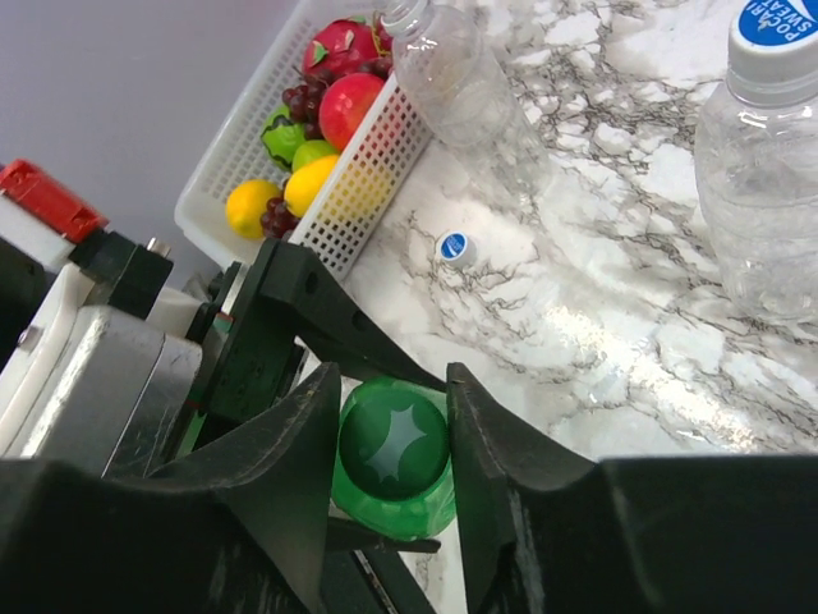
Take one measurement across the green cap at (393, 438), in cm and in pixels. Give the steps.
True size: about 2.8 cm
Opposite edges: (393, 389), (393, 499)
Size in the image = 499 - 389 = 110 px
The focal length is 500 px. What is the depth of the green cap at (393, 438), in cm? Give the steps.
Depth = focal length * true size / size in the image = 500 * 2.8 / 110 = 12.7 cm
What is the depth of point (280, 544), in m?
0.082
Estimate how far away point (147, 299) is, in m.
0.110
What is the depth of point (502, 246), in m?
0.439
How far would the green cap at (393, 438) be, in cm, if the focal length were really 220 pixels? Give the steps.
Depth = focal length * true size / size in the image = 220 * 2.8 / 110 = 5.6 cm
